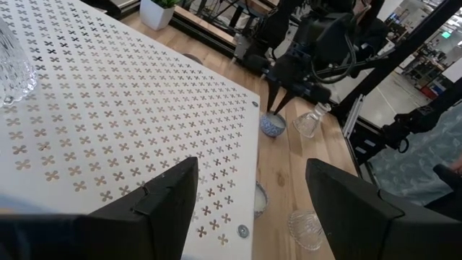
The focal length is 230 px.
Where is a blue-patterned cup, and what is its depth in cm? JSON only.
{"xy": [273, 125], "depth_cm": 53.2}
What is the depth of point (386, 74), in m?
0.714
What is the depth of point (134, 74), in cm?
23.3
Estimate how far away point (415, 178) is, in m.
2.273
